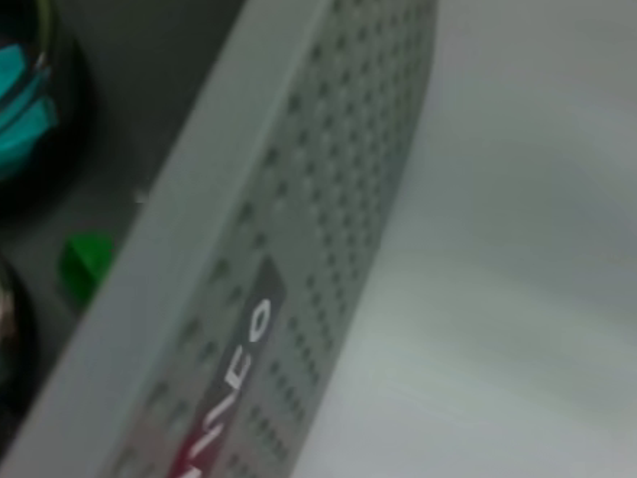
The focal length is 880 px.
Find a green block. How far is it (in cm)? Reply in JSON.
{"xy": [86, 261], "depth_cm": 25.3}
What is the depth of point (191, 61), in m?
0.29
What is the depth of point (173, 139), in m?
0.28
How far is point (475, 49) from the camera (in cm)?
29.0
